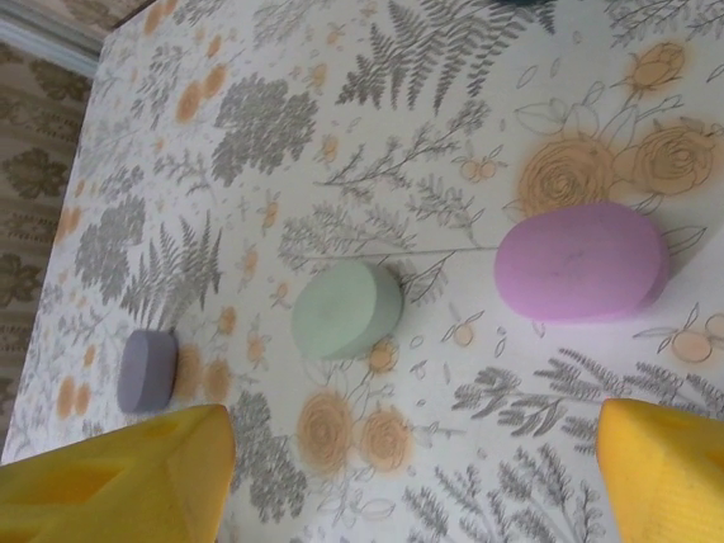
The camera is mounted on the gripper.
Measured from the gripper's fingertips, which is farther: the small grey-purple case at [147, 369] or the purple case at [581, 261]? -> small grey-purple case
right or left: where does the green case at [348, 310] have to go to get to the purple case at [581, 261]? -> right
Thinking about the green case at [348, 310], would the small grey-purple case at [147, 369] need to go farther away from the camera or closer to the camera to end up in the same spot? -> closer
